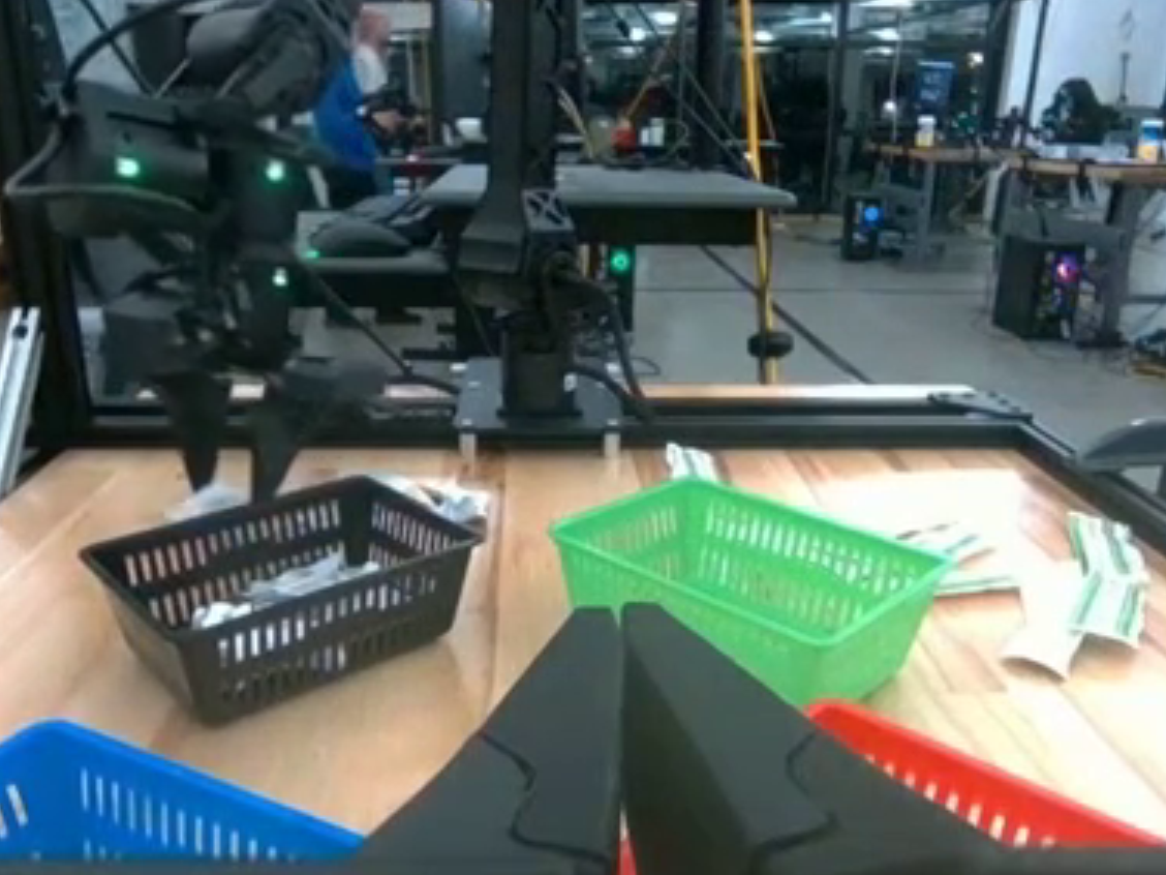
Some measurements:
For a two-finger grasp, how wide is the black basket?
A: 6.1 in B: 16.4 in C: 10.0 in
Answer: A
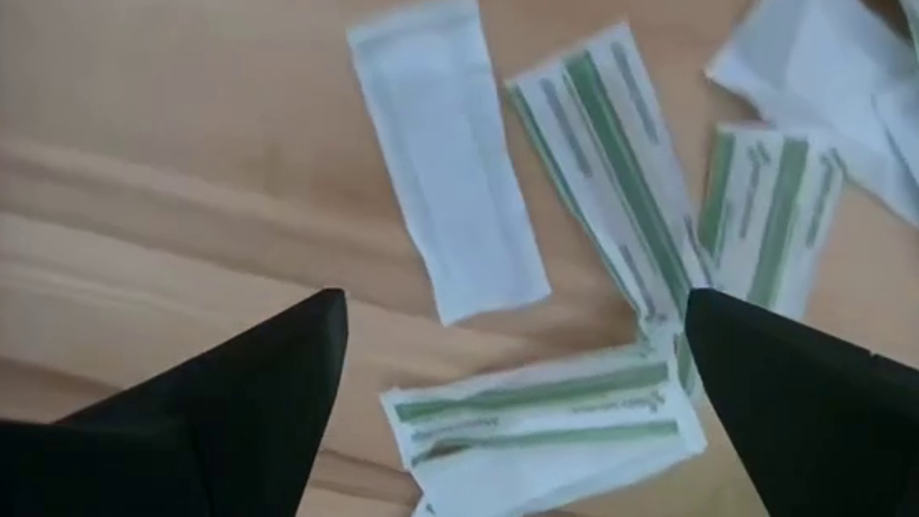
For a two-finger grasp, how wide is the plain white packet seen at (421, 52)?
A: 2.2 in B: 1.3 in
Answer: B
